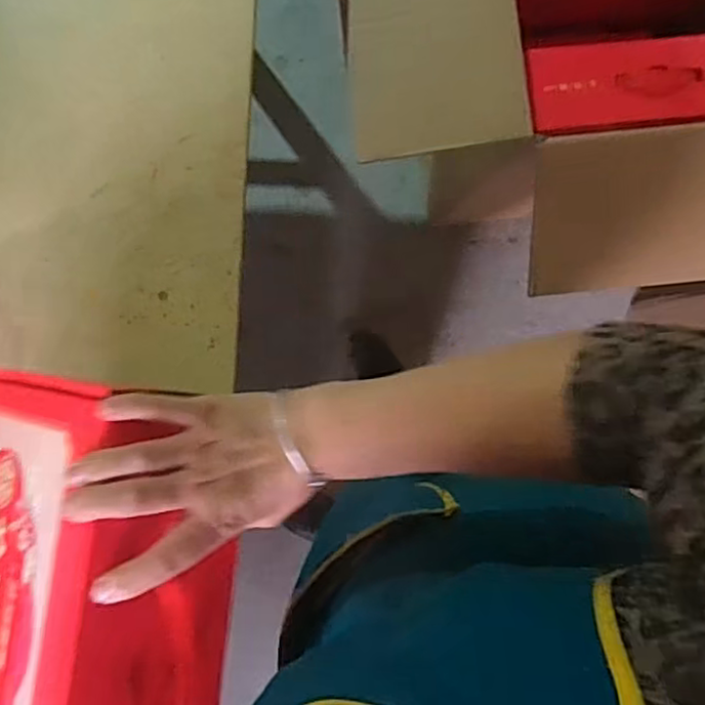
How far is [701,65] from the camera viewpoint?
940 millimetres

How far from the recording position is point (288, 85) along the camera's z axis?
4.610ft

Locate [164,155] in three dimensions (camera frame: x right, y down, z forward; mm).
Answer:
(-204, -211, 693)

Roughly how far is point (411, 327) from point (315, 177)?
14.73 inches

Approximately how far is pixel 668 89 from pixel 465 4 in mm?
279

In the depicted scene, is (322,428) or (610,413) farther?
(322,428)

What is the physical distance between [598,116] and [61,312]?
2.291ft

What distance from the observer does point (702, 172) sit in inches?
40.42

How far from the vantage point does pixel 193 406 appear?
433mm

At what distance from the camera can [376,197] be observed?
56.68 inches

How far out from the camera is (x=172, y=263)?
706 millimetres

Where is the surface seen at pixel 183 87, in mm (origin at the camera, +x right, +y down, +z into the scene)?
(-183, -284, 693)

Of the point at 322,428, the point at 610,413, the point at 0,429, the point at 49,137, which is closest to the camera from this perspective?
the point at 610,413

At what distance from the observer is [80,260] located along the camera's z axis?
68.5cm

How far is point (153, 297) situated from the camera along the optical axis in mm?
703

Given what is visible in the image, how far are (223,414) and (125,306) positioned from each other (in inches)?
12.69

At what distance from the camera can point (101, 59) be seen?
0.684m

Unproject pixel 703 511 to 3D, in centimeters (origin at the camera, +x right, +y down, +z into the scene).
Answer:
(12.7, 5.8, 28.2)

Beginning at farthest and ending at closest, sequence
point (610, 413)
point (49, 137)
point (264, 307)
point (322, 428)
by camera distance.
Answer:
point (264, 307) > point (49, 137) > point (322, 428) > point (610, 413)

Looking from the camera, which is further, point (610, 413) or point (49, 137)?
point (49, 137)

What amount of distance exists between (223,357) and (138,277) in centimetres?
12.5

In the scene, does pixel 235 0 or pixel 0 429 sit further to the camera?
pixel 235 0

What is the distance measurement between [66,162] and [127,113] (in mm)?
84
